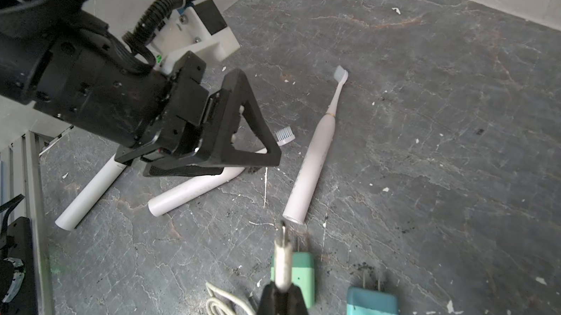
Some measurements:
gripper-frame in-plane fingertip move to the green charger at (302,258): right: 0.016 metres / down: 0.095 metres
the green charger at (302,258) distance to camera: 0.232 metres
